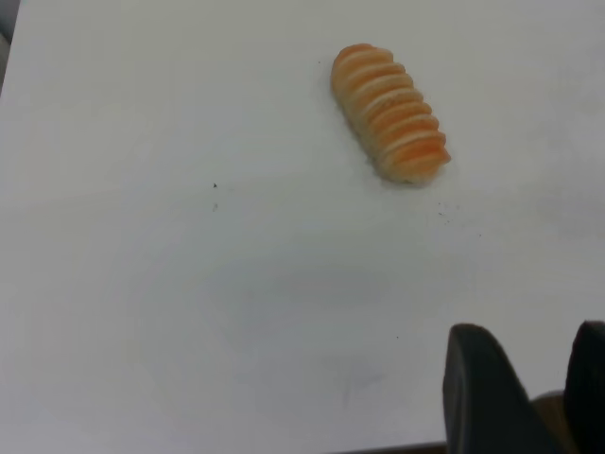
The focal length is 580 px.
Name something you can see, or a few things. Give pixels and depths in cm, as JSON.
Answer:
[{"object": "bread", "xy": [389, 112], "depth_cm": 45.9}]

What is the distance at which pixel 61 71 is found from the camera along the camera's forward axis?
1.907 feet

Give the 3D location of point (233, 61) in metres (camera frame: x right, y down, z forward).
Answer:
(-0.073, -0.170, 0.570)

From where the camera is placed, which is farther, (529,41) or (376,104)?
(529,41)

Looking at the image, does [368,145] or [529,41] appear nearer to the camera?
[368,145]

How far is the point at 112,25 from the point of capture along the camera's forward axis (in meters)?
0.604

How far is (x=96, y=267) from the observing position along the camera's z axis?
18.99 inches

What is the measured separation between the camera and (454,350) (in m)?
0.118

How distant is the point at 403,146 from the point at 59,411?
0.326 metres

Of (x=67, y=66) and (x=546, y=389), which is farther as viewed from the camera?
(x=67, y=66)

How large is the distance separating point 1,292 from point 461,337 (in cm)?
46.0

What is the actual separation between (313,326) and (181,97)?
26.1cm

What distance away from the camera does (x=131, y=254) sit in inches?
19.08

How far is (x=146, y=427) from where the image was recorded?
423 millimetres

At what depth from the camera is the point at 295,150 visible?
0.518 m

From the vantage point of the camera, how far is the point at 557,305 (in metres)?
0.439

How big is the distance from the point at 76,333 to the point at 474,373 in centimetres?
41.9

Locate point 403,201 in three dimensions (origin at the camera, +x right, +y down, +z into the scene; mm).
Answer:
(79, -27, 487)
